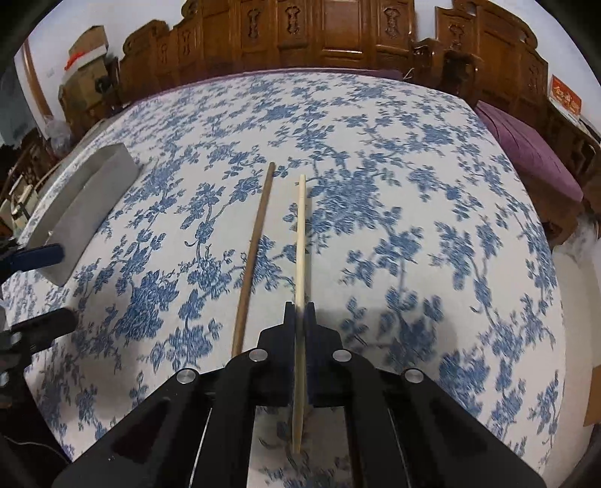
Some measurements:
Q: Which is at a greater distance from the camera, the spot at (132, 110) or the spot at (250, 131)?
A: the spot at (132, 110)
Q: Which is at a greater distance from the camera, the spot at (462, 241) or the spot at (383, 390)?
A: the spot at (462, 241)
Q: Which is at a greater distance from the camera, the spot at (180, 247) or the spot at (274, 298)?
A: the spot at (180, 247)
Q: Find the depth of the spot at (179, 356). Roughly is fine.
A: around 13 centimeters
